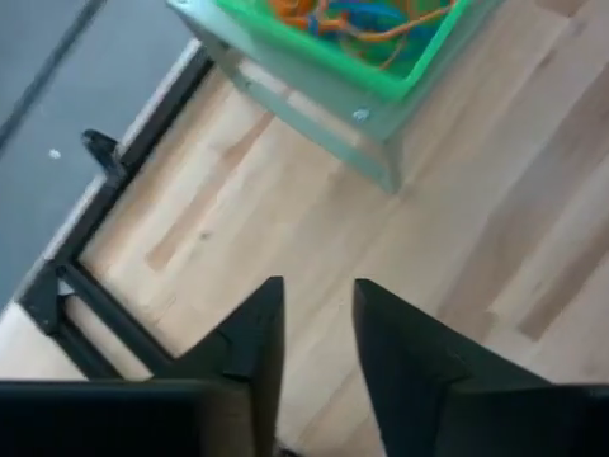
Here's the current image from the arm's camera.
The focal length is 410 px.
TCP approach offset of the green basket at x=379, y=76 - 6 inches
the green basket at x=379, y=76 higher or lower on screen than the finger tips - Higher
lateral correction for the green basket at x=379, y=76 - Right
